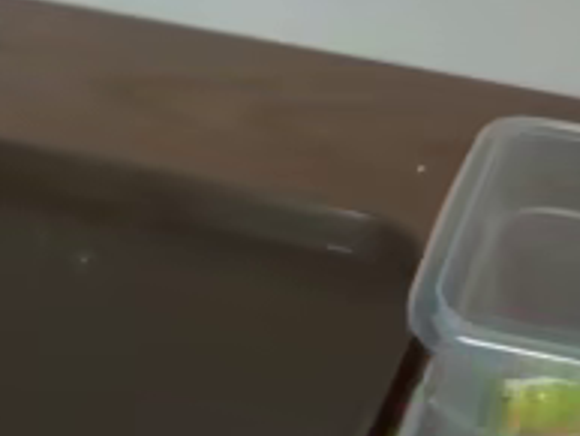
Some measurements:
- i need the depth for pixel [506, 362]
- Around 24.2 cm
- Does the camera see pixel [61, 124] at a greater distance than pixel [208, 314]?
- Yes
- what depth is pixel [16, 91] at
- Around 58.9 cm
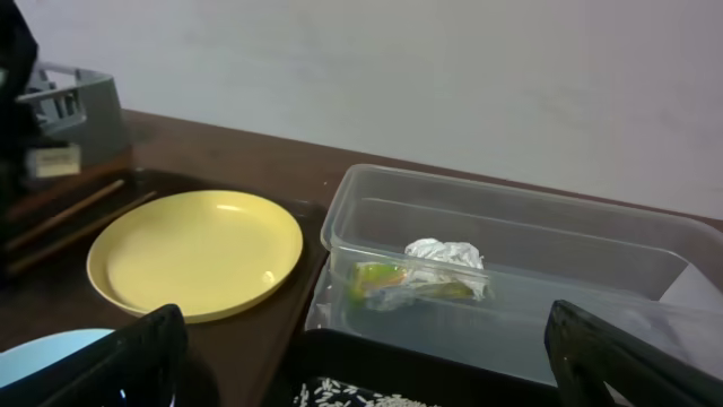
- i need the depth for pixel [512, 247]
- Around 35.6 cm
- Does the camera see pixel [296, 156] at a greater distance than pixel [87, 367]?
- Yes
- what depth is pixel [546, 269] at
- Around 36.3 cm
